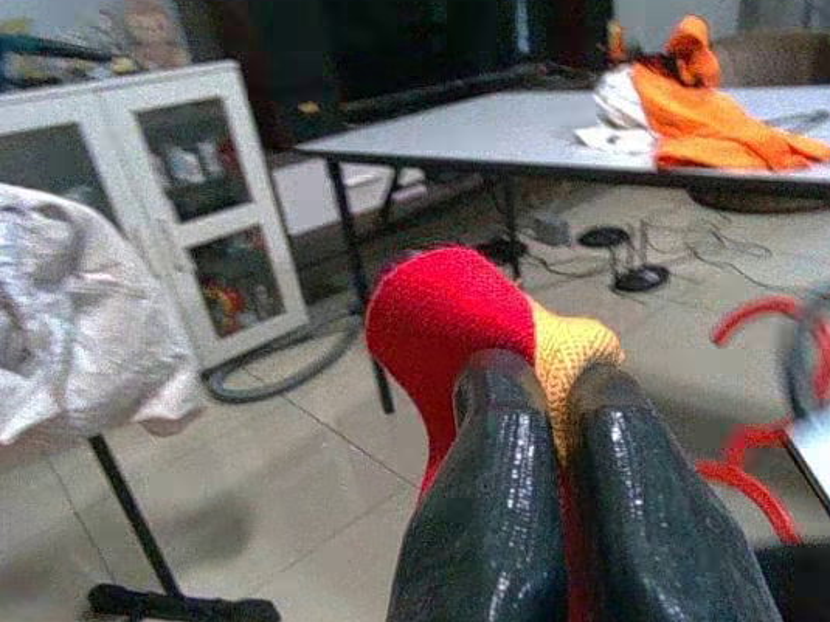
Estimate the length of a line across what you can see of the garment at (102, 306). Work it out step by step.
Actual size ~ 27.2 cm
Edge pixels: (102, 217), (102, 430)
Size in pixels = 430 - 217 = 213 px
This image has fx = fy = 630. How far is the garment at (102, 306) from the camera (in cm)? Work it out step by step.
Depth = focal length * actual size / size in pixels = 630 * 27.2 / 213 = 80.5 cm
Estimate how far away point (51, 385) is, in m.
0.758
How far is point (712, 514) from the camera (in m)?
0.063
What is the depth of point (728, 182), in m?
0.780
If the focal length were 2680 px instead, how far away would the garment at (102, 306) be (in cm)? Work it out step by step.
Depth = focal length * actual size / size in pixels = 2680 * 27.2 / 213 = 342.2 cm
